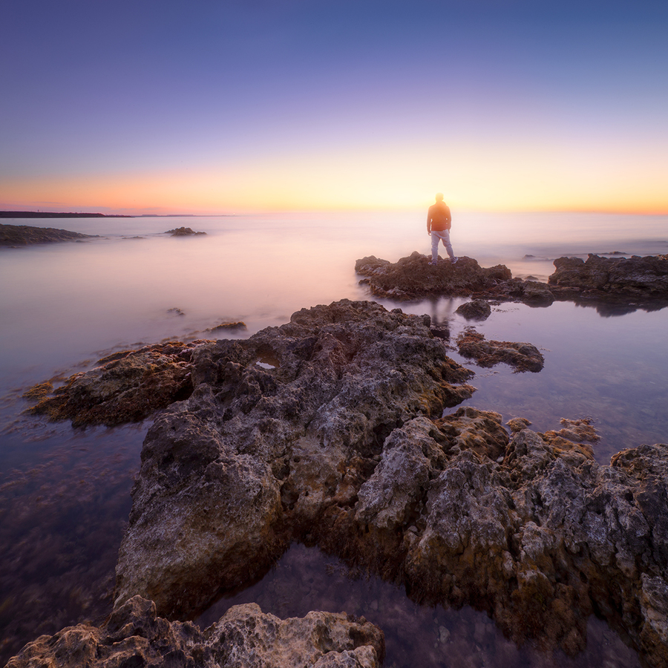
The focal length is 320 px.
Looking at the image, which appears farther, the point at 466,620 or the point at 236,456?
the point at 236,456

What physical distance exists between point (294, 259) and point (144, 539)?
81.2 ft

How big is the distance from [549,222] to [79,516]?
8877 centimetres

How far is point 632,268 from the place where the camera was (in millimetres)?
13648

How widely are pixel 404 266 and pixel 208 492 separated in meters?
13.6

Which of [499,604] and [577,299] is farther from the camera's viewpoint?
[577,299]

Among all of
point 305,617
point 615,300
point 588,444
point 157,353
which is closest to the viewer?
point 305,617

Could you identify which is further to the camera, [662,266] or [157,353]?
[662,266]

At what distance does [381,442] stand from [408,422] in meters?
0.48

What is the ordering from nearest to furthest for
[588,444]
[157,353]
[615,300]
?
[588,444], [157,353], [615,300]

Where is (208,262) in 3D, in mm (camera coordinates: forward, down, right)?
(25516, -5676, -9970)

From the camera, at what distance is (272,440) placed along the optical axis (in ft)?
14.0

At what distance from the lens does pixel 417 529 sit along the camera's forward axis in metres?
3.27

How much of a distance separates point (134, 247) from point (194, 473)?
40.9 m

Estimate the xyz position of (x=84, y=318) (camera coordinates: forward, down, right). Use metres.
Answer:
(11.72, -0.58, -9.06)

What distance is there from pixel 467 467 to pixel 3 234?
178ft

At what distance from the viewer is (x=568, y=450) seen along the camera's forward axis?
437 cm

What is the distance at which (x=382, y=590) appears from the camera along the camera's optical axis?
3066 mm

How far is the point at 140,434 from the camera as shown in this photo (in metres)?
5.41

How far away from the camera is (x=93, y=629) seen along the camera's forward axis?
85.2 inches

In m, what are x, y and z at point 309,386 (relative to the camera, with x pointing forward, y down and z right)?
(5.07, 0.82, -0.38)

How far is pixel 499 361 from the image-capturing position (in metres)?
7.48

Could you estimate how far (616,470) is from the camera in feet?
11.0
